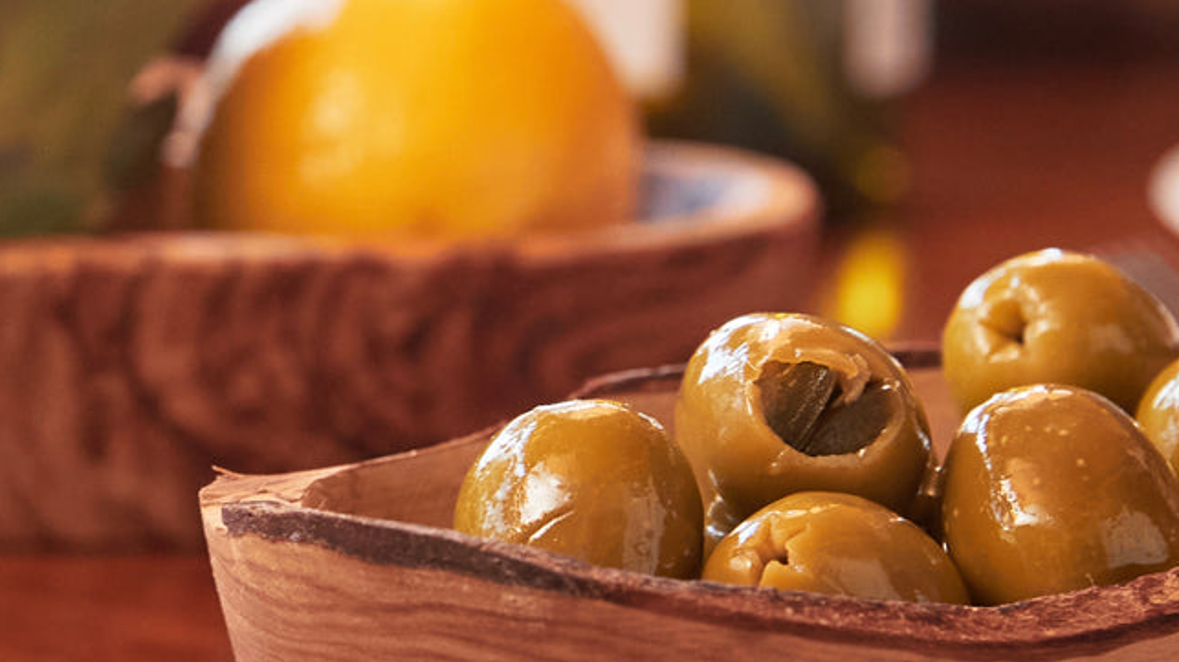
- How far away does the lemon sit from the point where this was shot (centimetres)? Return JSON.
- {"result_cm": 55.0}
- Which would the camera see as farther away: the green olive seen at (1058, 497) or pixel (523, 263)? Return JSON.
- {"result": "pixel (523, 263)"}
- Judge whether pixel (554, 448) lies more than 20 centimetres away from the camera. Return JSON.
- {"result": true}
